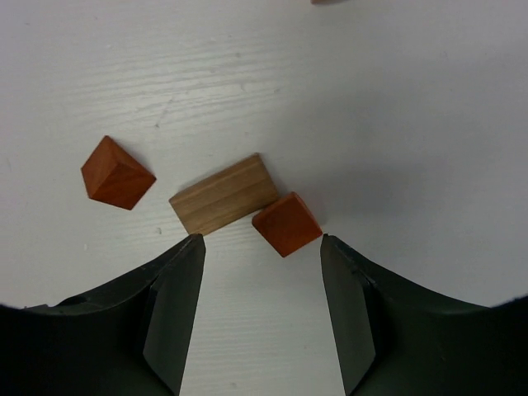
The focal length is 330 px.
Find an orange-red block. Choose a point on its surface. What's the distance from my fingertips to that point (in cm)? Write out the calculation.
Where the fingertips would meet: at (261, 242), depth ≈ 14.9 cm
Orange-red block: at (118, 181), depth ≈ 19.0 cm
Forward = object depth - fingertip depth = 19.0 - 14.9 = 4.1 cm
Right of the fingertips ≈ -8.4 cm
Down from the fingertips ≈ -3.0 cm
Total distance = √(forward² + right² + down²) = √(4.1² + (-8.4)² + (-3.0)²) = 9.8 cm
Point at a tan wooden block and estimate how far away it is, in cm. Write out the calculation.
Pixel: (242, 189)
Edge pixels: (181, 219), (269, 176)
Size in pixels = √((269 - 181)² + (219 - 176)²) = 98 px
Physical size ≈ 5.9 cm
Depth = focal length · physical size / size in pixels = 330 · 5.9 / 98 = 19.9 cm
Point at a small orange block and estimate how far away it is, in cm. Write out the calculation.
Pixel: (286, 223)
Edge pixels: (265, 239), (310, 211)
Size in pixels = √((310 - 265)² + (239 - 211)²) = 53 px
Physical size ≈ 3.1 cm
Depth = focal length · physical size / size in pixels = 330 · 3.1 / 53 = 19.3 cm
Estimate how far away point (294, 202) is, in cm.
18.3
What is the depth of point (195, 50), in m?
0.183
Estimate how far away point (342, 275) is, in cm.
10.6
